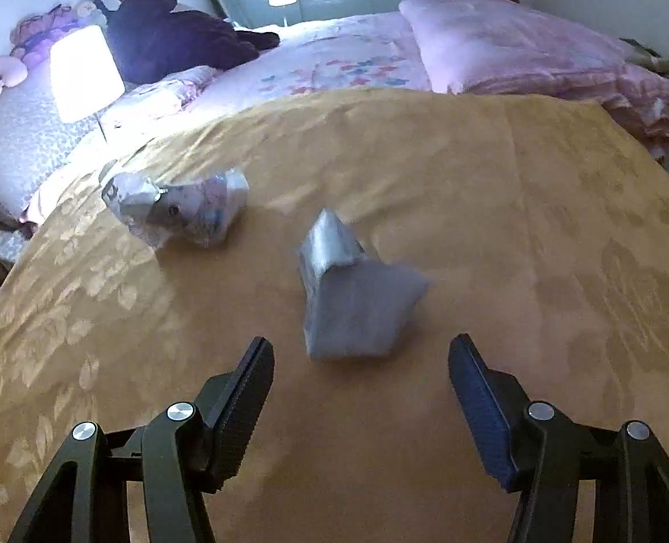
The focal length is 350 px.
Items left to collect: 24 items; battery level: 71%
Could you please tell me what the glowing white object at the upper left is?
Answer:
A lamp
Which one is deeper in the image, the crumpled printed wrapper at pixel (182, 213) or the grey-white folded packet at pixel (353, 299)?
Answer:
The more distant is the crumpled printed wrapper.
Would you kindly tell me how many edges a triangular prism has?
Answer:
Nine edges
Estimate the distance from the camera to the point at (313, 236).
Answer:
0.147 metres, roughly.
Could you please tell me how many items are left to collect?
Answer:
There are 24 items left to collect.
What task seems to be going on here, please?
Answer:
The gripper seems to be about to pick up crumpled wrappers.
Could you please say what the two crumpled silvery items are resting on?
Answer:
A golden-yellow patterned cloth
